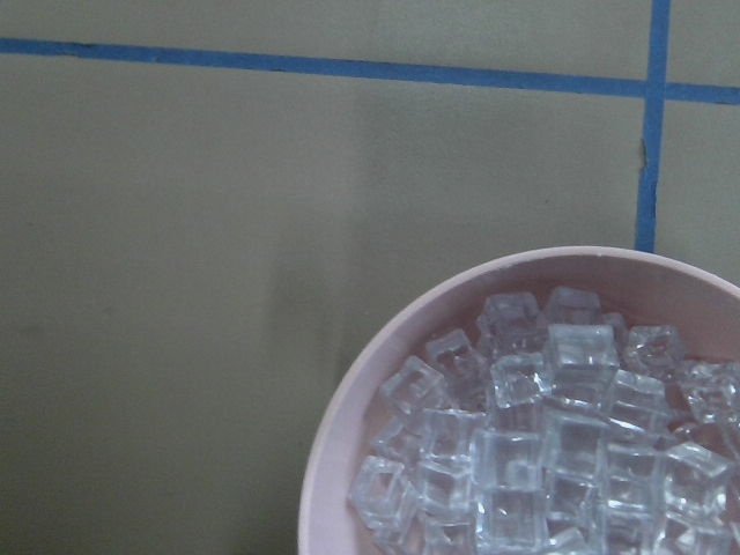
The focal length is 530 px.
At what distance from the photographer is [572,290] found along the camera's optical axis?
23.0 centimetres

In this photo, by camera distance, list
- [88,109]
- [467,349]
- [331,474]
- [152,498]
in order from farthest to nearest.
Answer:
[88,109] → [152,498] → [467,349] → [331,474]

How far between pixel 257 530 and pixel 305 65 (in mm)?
263

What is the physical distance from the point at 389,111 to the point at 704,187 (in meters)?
0.177

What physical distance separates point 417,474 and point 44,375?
222 millimetres

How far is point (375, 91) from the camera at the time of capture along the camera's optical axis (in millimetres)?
309

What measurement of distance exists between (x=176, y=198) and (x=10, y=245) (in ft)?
0.343

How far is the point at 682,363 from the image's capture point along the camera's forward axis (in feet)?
0.755

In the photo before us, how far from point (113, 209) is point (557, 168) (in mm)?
256

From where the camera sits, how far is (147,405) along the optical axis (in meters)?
0.300

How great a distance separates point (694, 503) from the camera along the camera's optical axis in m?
0.216

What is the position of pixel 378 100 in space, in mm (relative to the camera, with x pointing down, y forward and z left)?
(-101, 308, -4)

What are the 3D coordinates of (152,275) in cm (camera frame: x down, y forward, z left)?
(0.0, 30.8, 12.6)

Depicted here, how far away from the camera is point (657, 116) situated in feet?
0.966

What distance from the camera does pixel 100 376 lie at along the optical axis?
304mm

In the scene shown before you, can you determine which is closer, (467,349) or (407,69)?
(467,349)

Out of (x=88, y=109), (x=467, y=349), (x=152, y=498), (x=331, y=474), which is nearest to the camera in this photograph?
(x=331, y=474)

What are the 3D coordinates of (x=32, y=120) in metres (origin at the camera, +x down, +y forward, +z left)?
(-0.094, 0.325, 0.206)

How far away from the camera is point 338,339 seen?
29.5 cm

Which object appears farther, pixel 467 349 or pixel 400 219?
pixel 400 219

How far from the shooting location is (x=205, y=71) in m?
0.319

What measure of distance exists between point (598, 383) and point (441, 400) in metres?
0.067
